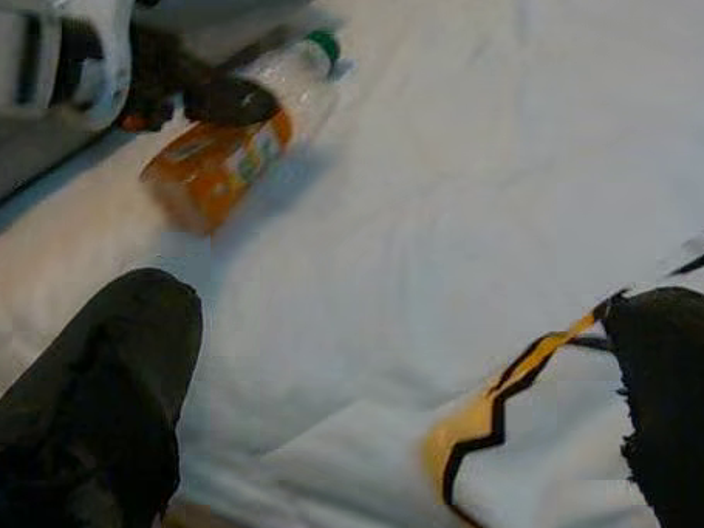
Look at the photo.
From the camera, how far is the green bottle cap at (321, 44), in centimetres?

46.1cm

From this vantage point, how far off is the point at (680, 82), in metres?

0.348m

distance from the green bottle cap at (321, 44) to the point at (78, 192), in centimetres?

21.9cm

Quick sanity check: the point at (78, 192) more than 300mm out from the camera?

Yes

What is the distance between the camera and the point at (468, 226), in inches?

13.3in

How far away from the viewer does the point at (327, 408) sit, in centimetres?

33.6cm

